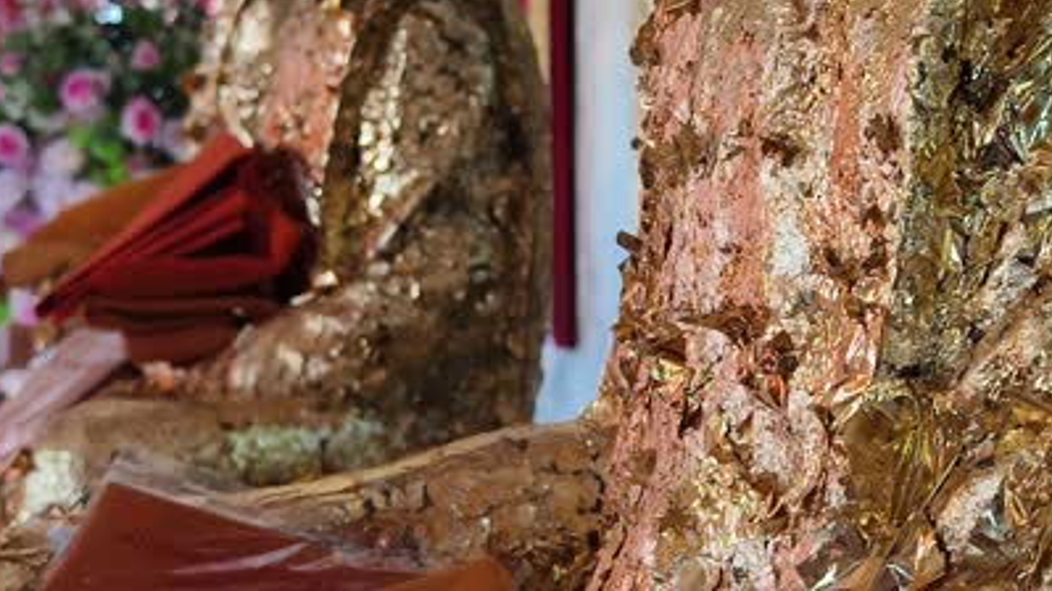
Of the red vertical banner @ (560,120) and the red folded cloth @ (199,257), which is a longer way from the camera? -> the red vertical banner
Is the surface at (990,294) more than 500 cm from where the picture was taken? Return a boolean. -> false
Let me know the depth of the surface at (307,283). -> 346 cm
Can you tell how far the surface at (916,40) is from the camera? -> 229 cm
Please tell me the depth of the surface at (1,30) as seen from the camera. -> 443 cm
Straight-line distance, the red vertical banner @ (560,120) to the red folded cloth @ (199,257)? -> 165 cm
